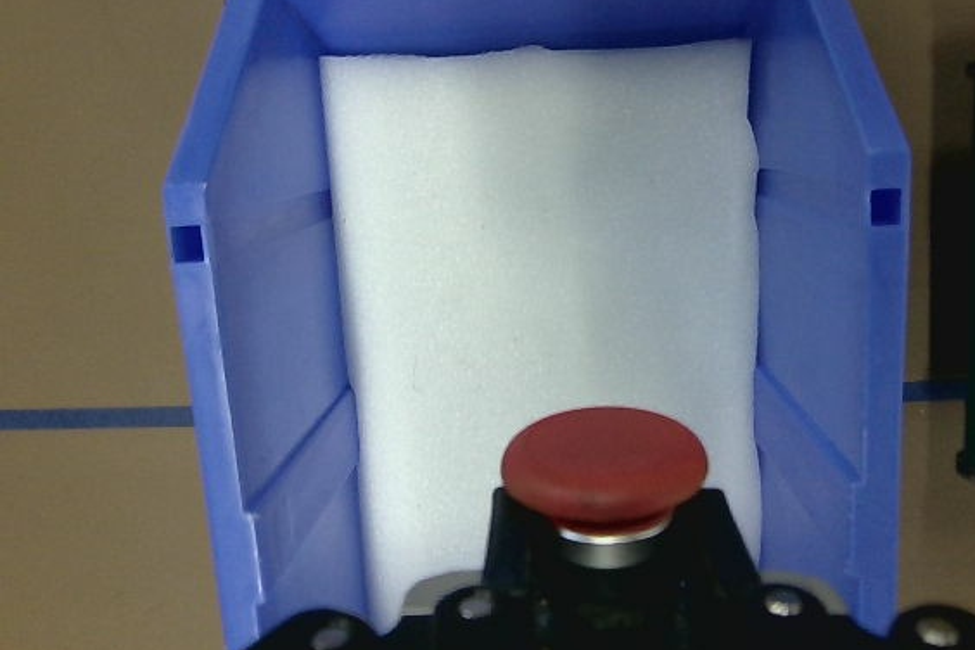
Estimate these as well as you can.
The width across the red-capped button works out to 3.6 cm.
